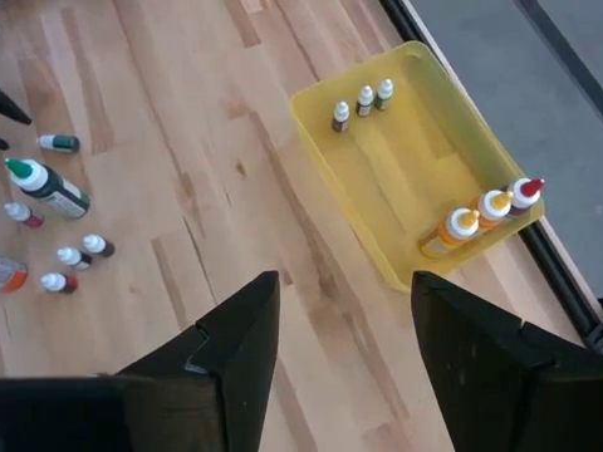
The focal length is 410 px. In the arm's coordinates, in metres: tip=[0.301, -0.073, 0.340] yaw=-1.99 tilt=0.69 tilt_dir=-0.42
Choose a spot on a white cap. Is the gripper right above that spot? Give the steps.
White cap: at (54, 280)
Going straight down, the gripper lands at: (325, 346)
Error right in the image ≈ -0.277 m
Error up in the image ≈ 0.061 m
Image right, in the arm's axes = (cos(yaw), sin(yaw)) = (cos(-1.99), sin(-1.99)) = (-0.407, -0.913)
Image up, in the arm's axes = (-sin(yaw), cos(yaw)) = (0.913, -0.407)
Move = error right × image right + error up × image up = -0.277 × (-0.407, -0.913) + 0.061 × (0.913, -0.407) = (0.168, 0.228) m
New position = tip + move = (0.301, -0.073) + (0.168, 0.228) = (0.469, 0.155) m
Length of the move = √(0.168² + 0.228²) = 0.283 m
Lined up (within 0.02 m)? 0.283 ≥ 0.02, so no
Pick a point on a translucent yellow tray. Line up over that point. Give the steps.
Translucent yellow tray: at (416, 157)
Going straight down, the gripper lands at: (325, 346)
Error right in the image ≈ 0.115 m
Error up in the image ≈ 0.229 m
Image right, in the arm's axes = (cos(yaw), sin(yaw)) = (cos(-1.99), sin(-1.99)) = (-0.407, -0.913)
Image up, in the arm's axes = (-sin(yaw), cos(yaw)) = (0.913, -0.407)
Move = error right × image right + error up × image up = 0.115 × (-0.407, -0.913) + 0.229 × (0.913, -0.407) = (0.162, -0.198) m
New position = tip + move = (0.301, -0.073) + (0.162, -0.198) = (0.463, -0.271) m
Length of the move = √(0.162² + (-0.198)²) = 0.256 m
Lined up to begin with (within 0.02 m)? 0.256 ≥ 0.02, so no
